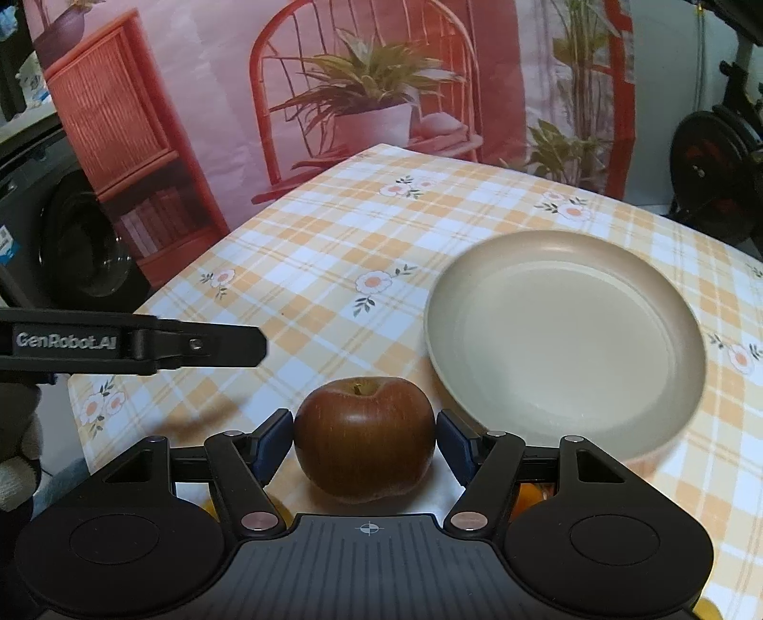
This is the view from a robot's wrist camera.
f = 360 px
[request] What's the actual width across the round reddish-brown apple? (in m)
[reply] Roughly 0.054 m
[request] Estimate the true distance between the shallow beige plate at (554,334) and the dark front-loading washing machine at (101,274). (in m)
[reply] Roughly 1.202 m
